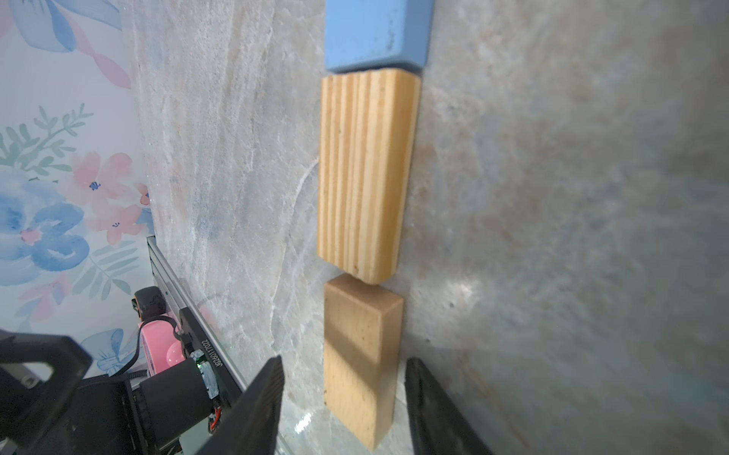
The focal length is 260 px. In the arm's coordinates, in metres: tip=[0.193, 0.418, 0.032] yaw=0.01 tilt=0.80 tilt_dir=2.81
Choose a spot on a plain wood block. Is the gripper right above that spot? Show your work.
Plain wood block: pixel (362, 363)
Where the gripper would land: (357, 367)
Offset right in the image ≈ 0.002 m
Offset up in the image ≈ 0.003 m
Image right, in the arm's axes = (cos(yaw), sin(yaw)) = (cos(0.01), sin(0.01)) = (1.000, 0.010)
Image up, in the arm's axes = (-sin(yaw), cos(yaw)) = (-0.010, 1.000)
Move = offset right × image right + offset up × image up = 0.002 × (1.000, 0.010) + 0.003 × (-0.010, 1.000) = (0.002, 0.003) m
Goal = tip + move = (0.193, 0.418) + (0.002, 0.003) = (0.195, 0.421) m
Distance to move = √(0.002² + 0.003²) = 0.004 m
Lined up (within 0.02 m)? 0.004 < 0.02, so yes
